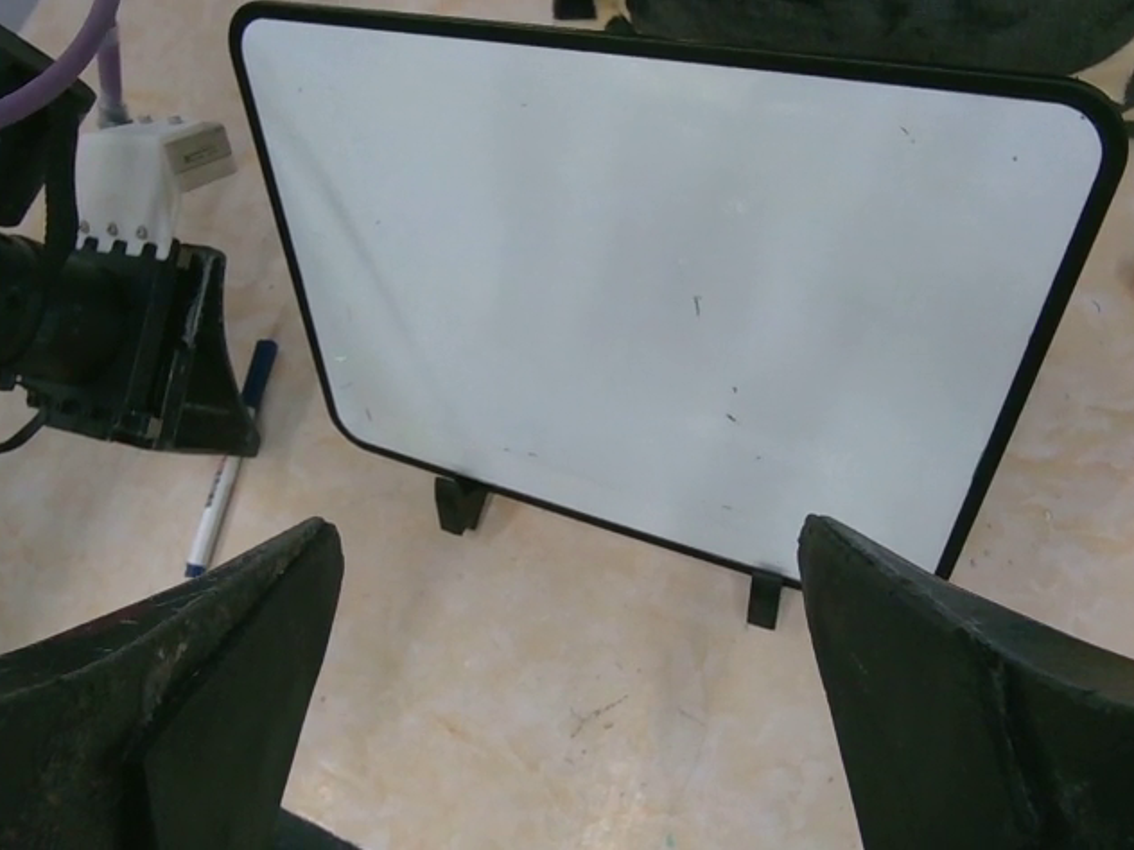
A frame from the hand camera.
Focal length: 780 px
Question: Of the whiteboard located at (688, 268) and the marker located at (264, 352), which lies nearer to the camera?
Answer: The whiteboard.

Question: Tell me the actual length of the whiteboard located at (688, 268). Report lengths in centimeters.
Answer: 29.6 cm.

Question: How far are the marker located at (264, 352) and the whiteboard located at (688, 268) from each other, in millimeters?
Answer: 301 mm.

